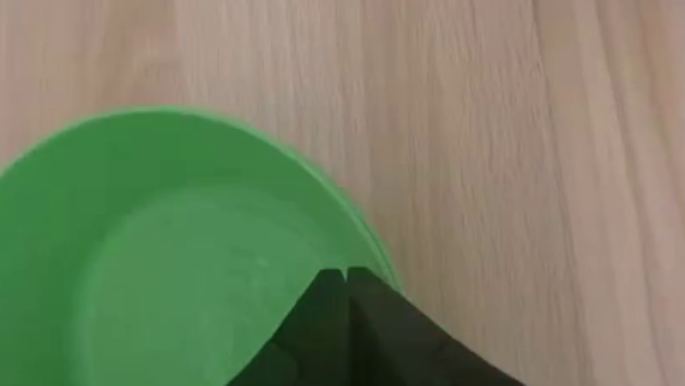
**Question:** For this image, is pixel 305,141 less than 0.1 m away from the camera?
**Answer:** No

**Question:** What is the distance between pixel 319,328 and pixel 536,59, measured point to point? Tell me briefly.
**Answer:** Approximately 0.135 m.

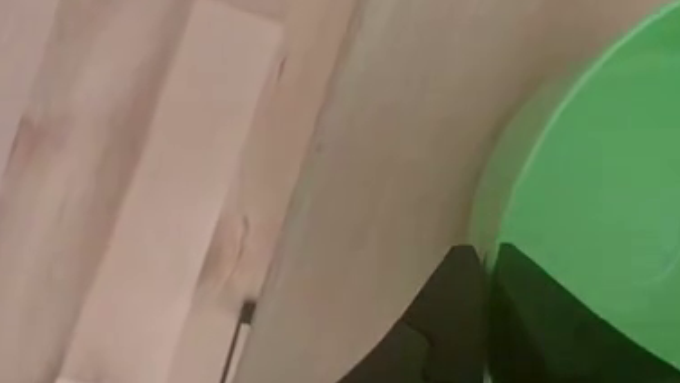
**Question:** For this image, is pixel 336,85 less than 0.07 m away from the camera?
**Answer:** No

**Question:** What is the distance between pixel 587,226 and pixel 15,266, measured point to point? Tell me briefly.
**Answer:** Approximately 0.253 m.

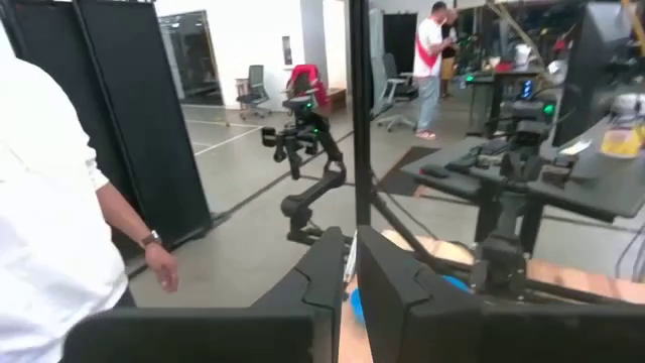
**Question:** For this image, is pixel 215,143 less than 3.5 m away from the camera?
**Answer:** No

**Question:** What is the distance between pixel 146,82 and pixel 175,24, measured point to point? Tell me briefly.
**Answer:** Approximately 3.464 m.

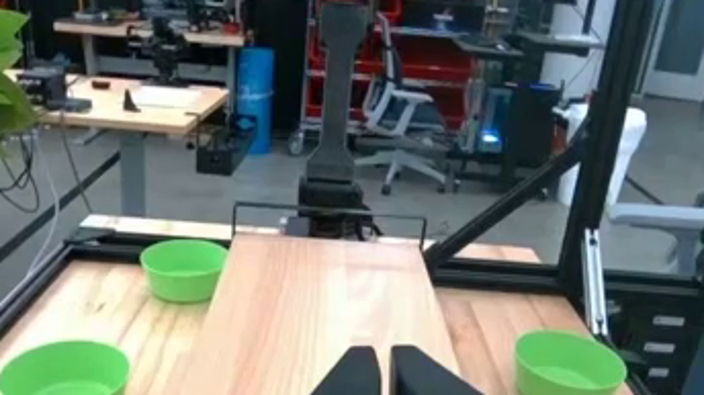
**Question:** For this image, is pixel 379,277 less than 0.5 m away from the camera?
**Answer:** No

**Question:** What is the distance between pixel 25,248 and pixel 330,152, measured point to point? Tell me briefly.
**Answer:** Approximately 2.289 m.

